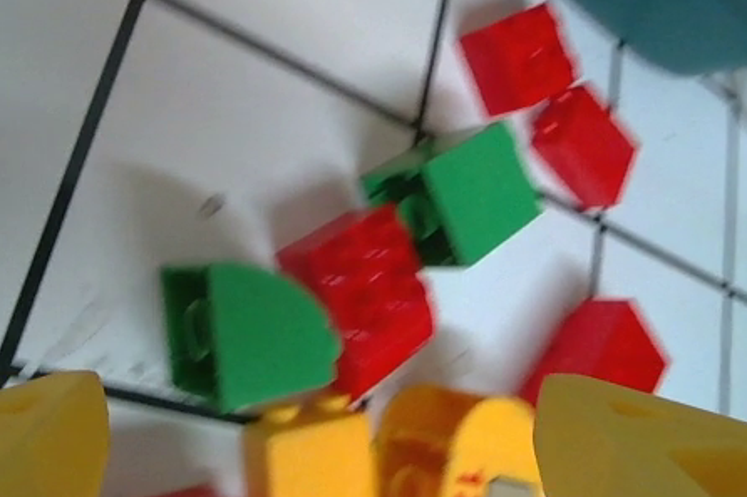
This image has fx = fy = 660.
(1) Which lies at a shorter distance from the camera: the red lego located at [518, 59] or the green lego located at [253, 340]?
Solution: The green lego
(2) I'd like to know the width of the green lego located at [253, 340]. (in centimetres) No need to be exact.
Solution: 4 cm
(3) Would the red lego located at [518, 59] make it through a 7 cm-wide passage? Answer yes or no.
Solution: Yes
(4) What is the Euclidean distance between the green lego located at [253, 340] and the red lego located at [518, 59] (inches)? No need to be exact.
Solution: 5 in
